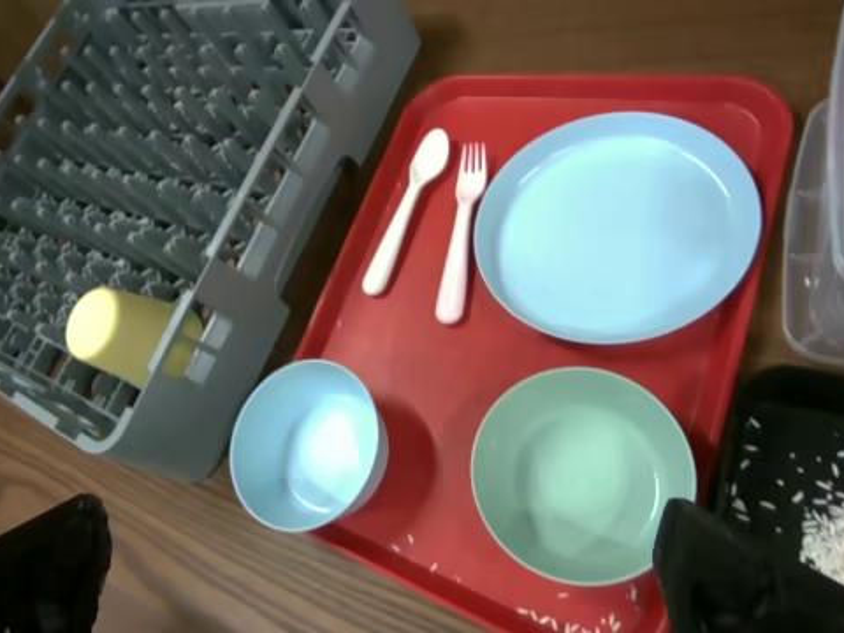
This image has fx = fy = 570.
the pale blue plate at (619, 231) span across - 18.5 cm
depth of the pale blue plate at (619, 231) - 40.5 cm
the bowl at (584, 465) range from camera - 35.6 cm
